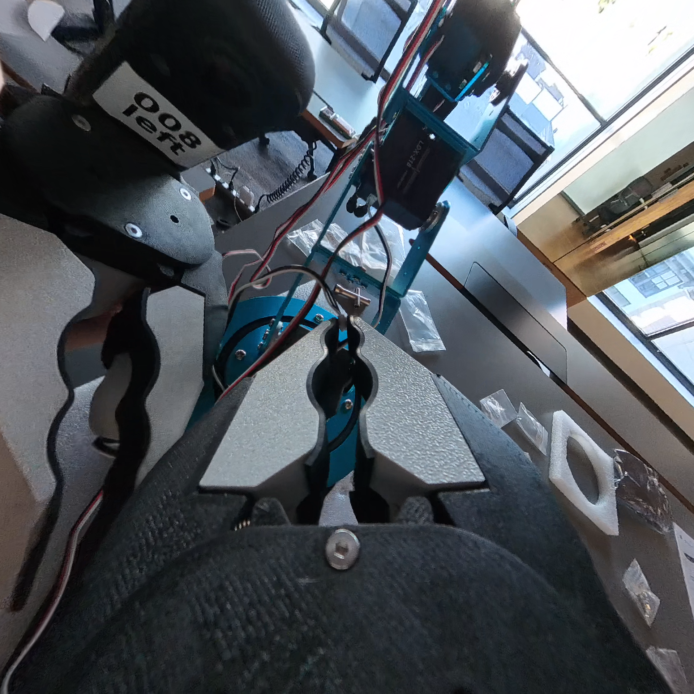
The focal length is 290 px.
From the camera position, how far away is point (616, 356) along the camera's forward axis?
3290 mm

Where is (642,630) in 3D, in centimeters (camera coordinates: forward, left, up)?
(34.4, -34.8, -33.5)

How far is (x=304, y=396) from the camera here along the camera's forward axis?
0.087 meters

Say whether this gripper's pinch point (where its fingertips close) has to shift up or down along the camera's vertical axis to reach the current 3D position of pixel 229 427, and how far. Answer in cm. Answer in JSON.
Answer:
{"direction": "down", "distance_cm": 3.5}

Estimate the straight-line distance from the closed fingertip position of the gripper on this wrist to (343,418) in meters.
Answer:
0.063

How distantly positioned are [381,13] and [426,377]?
262.3 centimetres

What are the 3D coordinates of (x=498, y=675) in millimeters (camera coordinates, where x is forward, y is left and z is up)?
(38, -20, -43)

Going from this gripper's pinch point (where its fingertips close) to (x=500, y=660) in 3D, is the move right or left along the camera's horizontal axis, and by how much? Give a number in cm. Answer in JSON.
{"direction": "right", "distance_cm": 2.2}

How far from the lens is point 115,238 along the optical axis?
0.109 m

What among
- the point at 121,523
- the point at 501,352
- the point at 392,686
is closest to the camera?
the point at 392,686

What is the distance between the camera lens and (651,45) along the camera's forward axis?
2060mm

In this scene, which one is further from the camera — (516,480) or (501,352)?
(501,352)

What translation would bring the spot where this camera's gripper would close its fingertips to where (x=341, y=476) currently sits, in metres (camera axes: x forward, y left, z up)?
(0.011, 0.002, -0.086)

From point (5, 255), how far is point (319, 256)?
4.26 inches

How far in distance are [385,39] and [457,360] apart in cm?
239.2

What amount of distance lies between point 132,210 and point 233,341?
75 mm

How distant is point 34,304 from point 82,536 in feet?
0.484

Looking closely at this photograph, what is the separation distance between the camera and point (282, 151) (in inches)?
82.48

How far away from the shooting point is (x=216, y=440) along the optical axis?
7.5 cm

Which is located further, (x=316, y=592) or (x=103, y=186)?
(x=103, y=186)

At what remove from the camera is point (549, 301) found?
163.9cm

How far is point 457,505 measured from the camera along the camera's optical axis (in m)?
0.060

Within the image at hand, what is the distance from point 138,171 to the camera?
122mm

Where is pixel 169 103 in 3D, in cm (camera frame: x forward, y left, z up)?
(10.6, 6.5, 8.9)

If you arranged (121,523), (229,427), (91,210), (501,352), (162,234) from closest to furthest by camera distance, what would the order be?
(121,523) → (229,427) → (91,210) → (162,234) → (501,352)

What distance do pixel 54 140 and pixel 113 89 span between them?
0.091 feet

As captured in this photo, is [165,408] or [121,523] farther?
[165,408]
